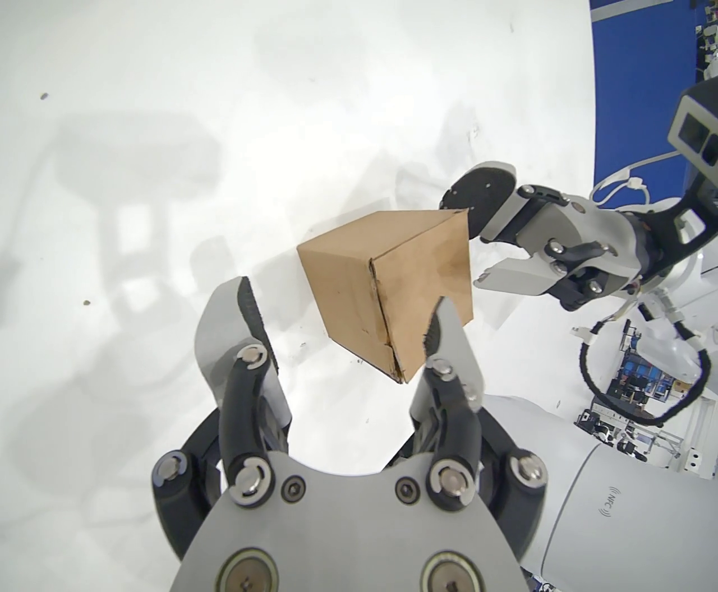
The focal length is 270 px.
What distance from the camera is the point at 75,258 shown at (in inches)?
4.77

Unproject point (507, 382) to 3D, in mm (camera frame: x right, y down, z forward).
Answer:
(1488, 752, 2483)

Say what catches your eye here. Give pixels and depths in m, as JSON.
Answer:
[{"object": "carton", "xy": [387, 279], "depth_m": 0.138}]

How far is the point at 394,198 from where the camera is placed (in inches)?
9.03

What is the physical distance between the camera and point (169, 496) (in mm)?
65

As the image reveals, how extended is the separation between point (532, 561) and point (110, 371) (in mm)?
532

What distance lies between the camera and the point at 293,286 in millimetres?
194

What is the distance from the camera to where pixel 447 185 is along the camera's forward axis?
0.27m

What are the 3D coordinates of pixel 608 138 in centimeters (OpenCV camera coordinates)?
(51.0, -32.4, 48.2)

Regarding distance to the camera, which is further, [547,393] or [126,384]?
[547,393]

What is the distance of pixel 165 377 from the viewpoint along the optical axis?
0.16 m

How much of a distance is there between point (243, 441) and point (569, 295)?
0.632ft

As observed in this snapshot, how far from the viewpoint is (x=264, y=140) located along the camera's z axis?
159 mm

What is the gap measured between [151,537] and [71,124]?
0.26 meters

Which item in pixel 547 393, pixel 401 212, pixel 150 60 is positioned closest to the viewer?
pixel 150 60

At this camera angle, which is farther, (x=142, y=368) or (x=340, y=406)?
(x=340, y=406)

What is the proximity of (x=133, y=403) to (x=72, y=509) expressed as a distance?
0.08 m

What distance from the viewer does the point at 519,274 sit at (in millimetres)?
149
